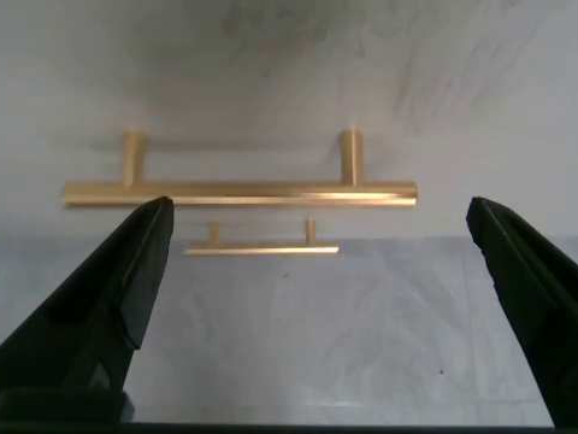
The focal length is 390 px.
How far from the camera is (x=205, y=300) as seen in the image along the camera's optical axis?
571 mm

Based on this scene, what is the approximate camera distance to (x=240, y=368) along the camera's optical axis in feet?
1.80

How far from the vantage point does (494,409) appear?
1.769 feet

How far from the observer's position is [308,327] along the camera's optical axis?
0.56 metres

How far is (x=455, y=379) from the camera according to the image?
1.794 feet

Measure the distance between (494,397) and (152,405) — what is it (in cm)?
47.5

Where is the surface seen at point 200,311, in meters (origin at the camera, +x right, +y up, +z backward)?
(-0.127, -0.136, -0.568)

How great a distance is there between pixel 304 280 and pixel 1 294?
441mm

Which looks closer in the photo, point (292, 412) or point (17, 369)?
point (17, 369)

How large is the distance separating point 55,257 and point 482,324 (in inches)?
24.93

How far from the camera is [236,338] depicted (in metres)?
0.56

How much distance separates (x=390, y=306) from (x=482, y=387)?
0.17m

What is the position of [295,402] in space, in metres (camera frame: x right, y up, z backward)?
(0.010, -0.255, -0.541)

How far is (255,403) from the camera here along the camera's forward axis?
540 mm

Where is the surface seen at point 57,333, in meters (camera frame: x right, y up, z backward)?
(-0.048, -0.024, -0.082)

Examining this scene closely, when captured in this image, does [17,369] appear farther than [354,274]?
No

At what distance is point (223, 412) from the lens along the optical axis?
53.7 centimetres

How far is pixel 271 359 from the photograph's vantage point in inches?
21.76

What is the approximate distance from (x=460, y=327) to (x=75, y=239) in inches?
22.81

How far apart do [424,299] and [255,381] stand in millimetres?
268

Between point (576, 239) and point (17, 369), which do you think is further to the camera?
point (576, 239)
